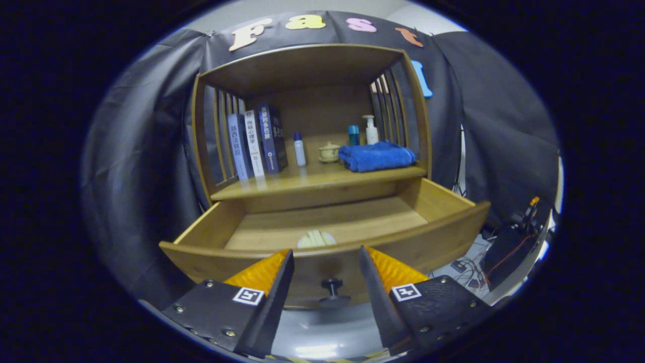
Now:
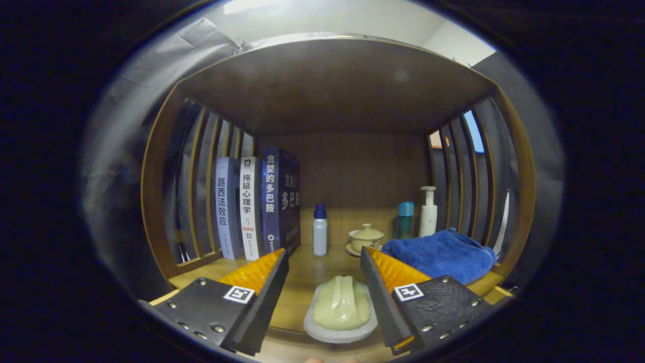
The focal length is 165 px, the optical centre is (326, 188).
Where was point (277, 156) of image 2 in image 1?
[267, 107]
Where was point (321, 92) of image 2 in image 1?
[288, 68]
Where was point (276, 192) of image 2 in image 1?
[270, 126]
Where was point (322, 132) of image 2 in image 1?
[292, 89]
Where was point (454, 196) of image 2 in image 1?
[387, 121]
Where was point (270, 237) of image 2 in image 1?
[269, 154]
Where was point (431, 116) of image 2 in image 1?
[367, 74]
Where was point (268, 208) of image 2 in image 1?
[266, 136]
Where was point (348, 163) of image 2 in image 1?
[312, 106]
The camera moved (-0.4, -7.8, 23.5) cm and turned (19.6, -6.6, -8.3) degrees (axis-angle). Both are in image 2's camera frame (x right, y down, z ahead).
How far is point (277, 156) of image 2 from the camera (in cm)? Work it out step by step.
Match in image 1: (267, 107)
Lens distortion: too large to triangulate
Estimated depth ≈ 30.4 cm
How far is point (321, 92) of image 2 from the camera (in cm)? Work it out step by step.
Match in image 1: (288, 68)
Lens distortion: too large to triangulate
Estimated depth ≈ 25.2 cm
